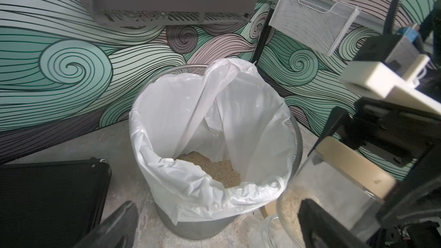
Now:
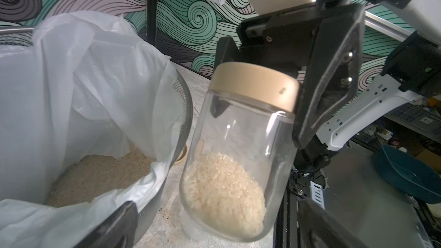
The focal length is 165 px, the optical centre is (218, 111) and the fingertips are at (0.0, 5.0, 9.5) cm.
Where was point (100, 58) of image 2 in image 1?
[233, 89]
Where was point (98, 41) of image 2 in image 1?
[237, 78]
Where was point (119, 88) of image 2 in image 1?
[237, 112]
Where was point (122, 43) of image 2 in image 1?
[252, 82]
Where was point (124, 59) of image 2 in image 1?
[248, 93]
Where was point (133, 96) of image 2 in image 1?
[244, 121]
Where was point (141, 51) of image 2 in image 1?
[263, 90]
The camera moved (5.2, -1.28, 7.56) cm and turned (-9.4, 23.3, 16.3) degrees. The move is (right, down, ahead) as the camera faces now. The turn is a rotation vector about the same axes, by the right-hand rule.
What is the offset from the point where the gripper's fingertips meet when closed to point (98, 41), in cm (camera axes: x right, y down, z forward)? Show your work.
Match in image 1: (237, 78)
Lens distortion: small
Without the rotation = (237, 78) rotated by (9.4, -23.3, -16.3) degrees = (153, 52)
Parallax in x = 153 - 98 = 55 px
Pixels from centre = 153 - 218 = -65 px
Depth = (focal length * move right - pixels from centre * move ahead) / parallax = (165 * 5.2 - (-65) * 7.56) / 55 = (858 - (-491.4)) / 55 = 1349.4 / 55 = 24.5 cm
Right of the camera ~ -17.9 cm
Down from the camera ~ -9.8 cm
Offset = (right, down, depth) - fingertips = (-17.9, -9.8, 24.5) - (0.0, 5.0, 9.5) = (-17.9, -14.8, 15.0) cm
Between the fingers? no
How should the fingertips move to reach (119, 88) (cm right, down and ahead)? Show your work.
Match in image 1: (237, 112)
Lens distortion: small
Without the rotation = (237, 112) rotated by (9.4, -23.3, -16.3) degrees = (164, 89)
Parallax in x = 164 - 119 = 45 px
Pixels from centre = 164 - 218 = -54 px
Depth = (focal length * move right - pixels from centre * move ahead) / parallax = (165 * 5.2 - (-54) * 7.56) / 45 = (858 - (-408.24)) / 45 = 1266.24 / 45 = 28.1 cm
Right of the camera = (x - centre x) * depth / focal length = (119 - 218) * 28.1 / 165 = -16.9 cm
Down from the camera = (y - centre y) * depth / focal length = (88 - 111) * 28.1 / 165 = -3.9 cm
Offset = (right, down, depth) - fingertips = (-16.9, -3.9, 28.1) - (0.0, 5.0, 9.5) = (-16.9, -8.9, 18.6) cm
Between the fingers? no
